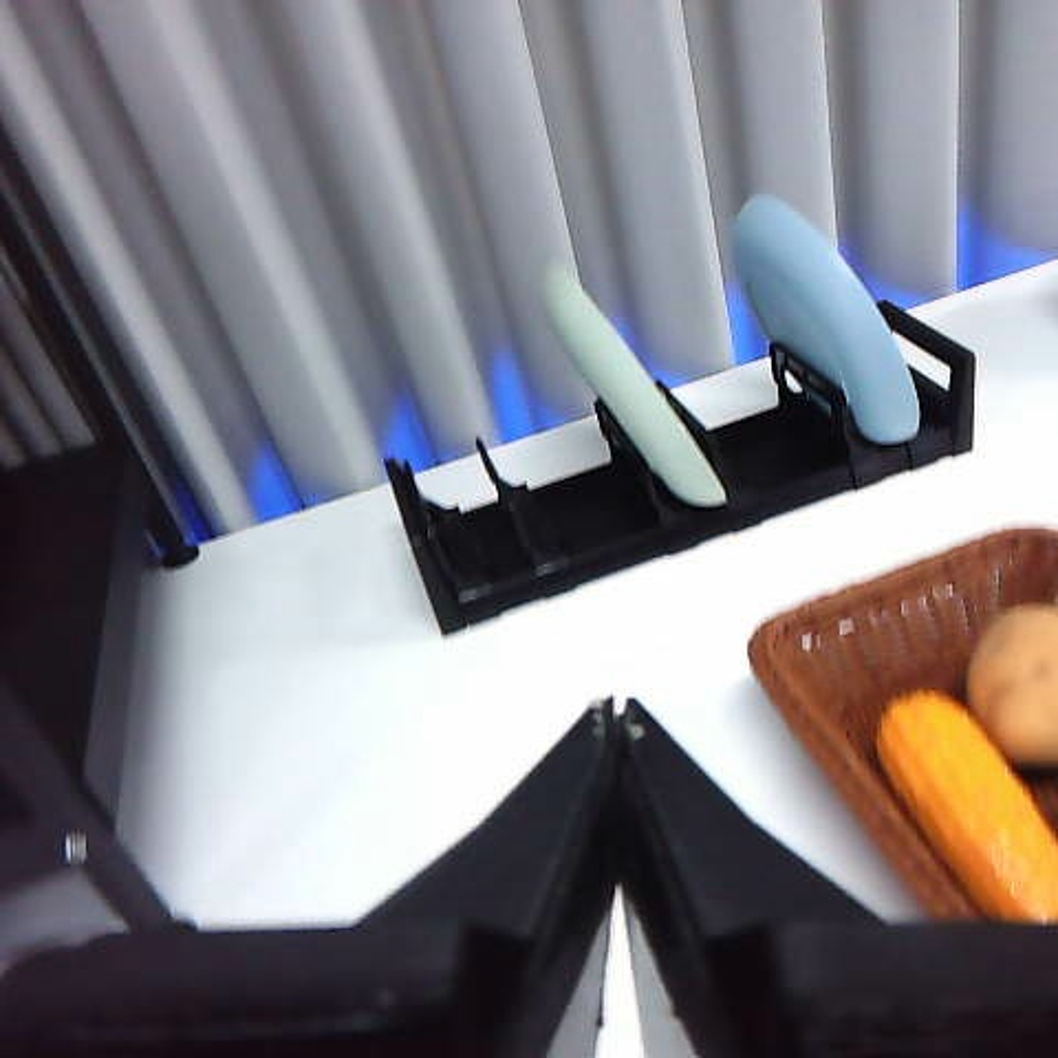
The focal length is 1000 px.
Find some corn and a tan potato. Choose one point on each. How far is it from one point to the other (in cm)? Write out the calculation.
Corn: at (955, 781), depth ≈ 43.0 cm
Tan potato: at (1043, 673), depth ≈ 44.9 cm
Gap across the image ≈ 6.3 cm
Depth gap = 44.9 − 43.0 = 1.9 cm
Straight-line distance = √(gap across the image² + depth gap²) = √(6.3² + 1.9²) = 6.6 cm
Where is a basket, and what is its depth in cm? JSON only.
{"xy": [836, 655], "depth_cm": 52.8}
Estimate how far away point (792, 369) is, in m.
0.745
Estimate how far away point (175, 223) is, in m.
0.713
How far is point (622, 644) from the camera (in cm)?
62.3
